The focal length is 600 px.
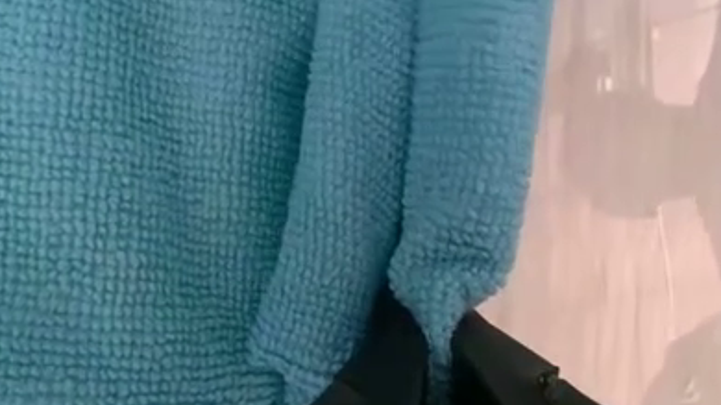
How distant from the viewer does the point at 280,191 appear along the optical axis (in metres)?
0.104

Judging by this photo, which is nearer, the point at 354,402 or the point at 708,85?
the point at 354,402

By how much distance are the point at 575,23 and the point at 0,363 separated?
128 mm

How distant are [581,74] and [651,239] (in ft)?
0.146

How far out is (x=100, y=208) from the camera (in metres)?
0.092

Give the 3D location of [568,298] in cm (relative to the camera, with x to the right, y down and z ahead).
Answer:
(4.8, 2.2, 13.5)

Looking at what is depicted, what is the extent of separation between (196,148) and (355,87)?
0.027 metres

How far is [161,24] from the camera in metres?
0.097

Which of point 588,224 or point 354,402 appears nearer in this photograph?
point 354,402

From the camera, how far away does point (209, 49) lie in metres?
0.098

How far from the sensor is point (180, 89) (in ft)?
0.319

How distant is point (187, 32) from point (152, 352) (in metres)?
0.051

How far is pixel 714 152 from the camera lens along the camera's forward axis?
0.499ft

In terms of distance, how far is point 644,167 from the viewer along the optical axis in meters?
0.143

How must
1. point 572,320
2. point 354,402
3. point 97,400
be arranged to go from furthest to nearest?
point 572,320
point 97,400
point 354,402

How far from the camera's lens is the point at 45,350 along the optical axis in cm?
8.7

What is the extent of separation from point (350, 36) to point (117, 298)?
55 mm

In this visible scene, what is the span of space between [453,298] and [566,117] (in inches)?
2.50

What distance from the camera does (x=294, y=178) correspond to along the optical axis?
0.105 m

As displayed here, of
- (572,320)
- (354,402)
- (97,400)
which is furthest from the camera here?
(572,320)

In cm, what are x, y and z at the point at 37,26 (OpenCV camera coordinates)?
(-4.7, -2.5, 8.9)

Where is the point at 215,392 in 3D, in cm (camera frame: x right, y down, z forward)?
(-2.4, 3.2, 9.8)

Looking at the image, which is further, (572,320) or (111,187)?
(572,320)
